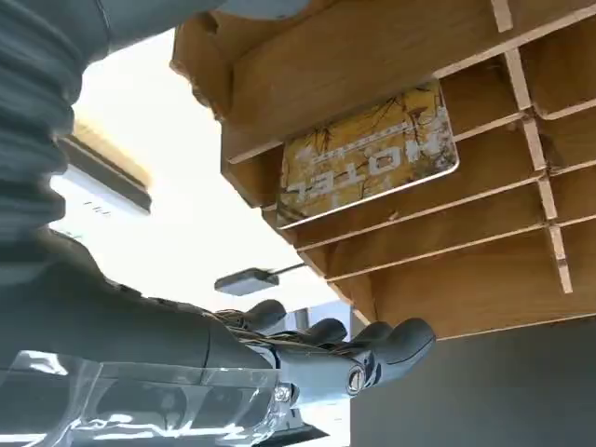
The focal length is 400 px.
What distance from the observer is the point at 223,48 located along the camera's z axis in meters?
0.170

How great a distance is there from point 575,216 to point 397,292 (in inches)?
4.16

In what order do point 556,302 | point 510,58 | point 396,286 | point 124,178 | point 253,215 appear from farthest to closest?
point 253,215
point 124,178
point 396,286
point 556,302
point 510,58

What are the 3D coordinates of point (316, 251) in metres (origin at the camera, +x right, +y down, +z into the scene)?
(0.009, 0.013, 0.191)

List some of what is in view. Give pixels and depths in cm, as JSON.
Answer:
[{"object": "yellow card marked HOTEL", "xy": [369, 154], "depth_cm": 11.4}]

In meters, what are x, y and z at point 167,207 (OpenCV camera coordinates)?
(-0.110, -0.014, 0.354)

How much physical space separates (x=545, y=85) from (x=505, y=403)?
8.58 inches

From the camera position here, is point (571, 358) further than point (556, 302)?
Yes

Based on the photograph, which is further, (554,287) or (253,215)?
(253,215)

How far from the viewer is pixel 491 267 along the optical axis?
20.4cm

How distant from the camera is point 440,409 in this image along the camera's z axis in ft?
0.889

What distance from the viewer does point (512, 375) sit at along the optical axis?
10.09 inches

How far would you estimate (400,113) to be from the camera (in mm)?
117

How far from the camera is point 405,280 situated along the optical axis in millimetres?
228

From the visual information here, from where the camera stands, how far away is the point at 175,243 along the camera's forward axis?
423mm

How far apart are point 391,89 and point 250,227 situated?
29.0cm

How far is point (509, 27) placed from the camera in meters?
0.105

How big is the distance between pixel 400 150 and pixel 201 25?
105 millimetres
